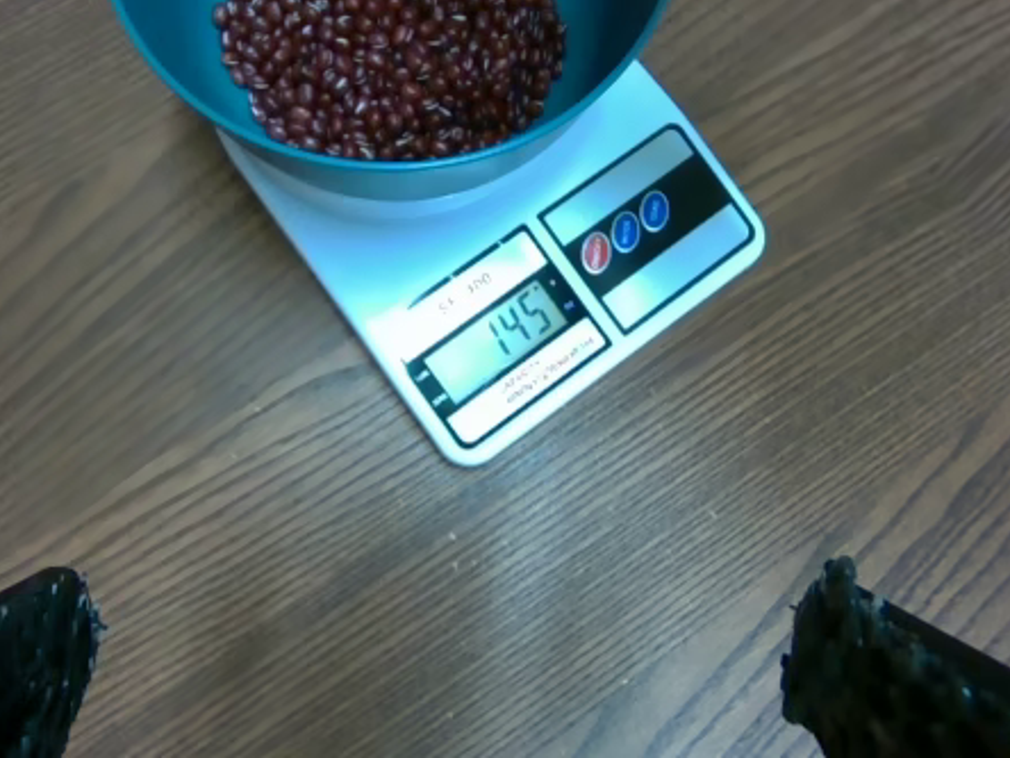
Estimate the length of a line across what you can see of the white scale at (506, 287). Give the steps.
Actual span ≈ 15.1 cm
Edges: (341, 309), (658, 84)
Span in pixels = √((658 - 341)² + (309 - 84)²) = 389 px
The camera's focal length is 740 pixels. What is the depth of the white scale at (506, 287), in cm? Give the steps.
Depth = focal length · actual span / span in pixels = 740 · 15.1 / 389 = 28.7 cm
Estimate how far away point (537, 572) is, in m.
0.272
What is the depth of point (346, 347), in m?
0.287
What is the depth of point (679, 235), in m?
0.281
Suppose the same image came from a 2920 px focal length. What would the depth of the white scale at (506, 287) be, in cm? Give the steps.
Depth = focal length · actual span / span in pixels = 2920 · 15.1 / 389 = 113.3 cm
